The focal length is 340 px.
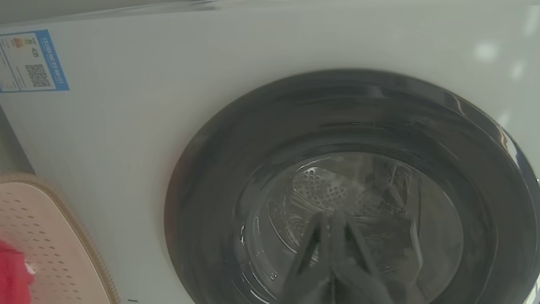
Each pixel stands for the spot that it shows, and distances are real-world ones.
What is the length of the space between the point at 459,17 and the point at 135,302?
2.169 feet

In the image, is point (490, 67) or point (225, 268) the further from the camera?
point (225, 268)

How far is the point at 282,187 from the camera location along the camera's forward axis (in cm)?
44.8

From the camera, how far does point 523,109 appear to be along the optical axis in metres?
0.322

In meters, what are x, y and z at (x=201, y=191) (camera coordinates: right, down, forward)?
(-0.080, 0.050, 0.430)

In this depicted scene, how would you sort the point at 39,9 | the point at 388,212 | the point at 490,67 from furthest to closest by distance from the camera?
the point at 39,9
the point at 388,212
the point at 490,67

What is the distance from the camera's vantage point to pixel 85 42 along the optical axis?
1.428ft

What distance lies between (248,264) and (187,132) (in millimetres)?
197

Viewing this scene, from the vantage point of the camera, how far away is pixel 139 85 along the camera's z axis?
0.435 m

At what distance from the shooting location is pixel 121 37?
419 mm

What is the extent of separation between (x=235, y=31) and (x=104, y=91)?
18.3 centimetres

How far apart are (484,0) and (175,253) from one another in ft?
1.528

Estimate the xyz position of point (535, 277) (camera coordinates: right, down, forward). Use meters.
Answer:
(0.327, 0.153, 0.349)

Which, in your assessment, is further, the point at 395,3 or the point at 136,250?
the point at 136,250

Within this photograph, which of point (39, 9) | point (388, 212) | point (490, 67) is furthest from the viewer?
point (39, 9)

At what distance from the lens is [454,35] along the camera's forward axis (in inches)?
12.53

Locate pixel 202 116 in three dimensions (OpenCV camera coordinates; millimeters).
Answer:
(-75, -39, 424)

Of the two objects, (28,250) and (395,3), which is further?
(28,250)

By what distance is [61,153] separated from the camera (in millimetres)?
516

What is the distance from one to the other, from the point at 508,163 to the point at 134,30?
42.6cm

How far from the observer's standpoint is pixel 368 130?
362 millimetres

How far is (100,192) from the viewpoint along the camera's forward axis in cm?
52.8

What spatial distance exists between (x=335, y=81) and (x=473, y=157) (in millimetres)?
168
